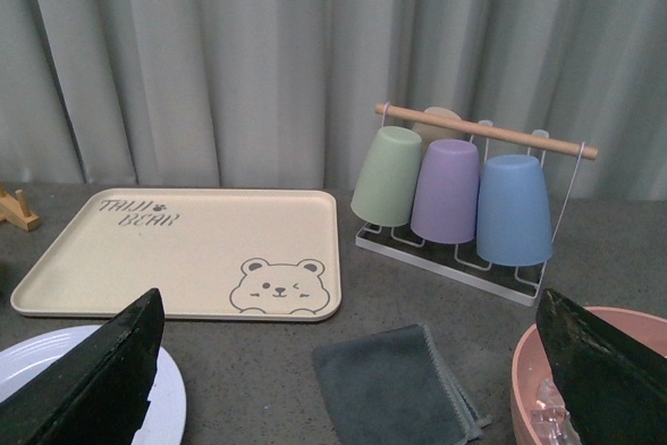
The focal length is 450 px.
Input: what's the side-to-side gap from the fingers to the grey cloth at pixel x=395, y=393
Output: 73 mm right
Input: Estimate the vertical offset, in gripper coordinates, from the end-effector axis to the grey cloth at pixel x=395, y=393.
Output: 285 mm down
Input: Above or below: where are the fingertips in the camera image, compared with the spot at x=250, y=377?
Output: above
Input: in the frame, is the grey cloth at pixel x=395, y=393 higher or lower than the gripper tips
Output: lower
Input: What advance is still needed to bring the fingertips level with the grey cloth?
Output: 188 mm
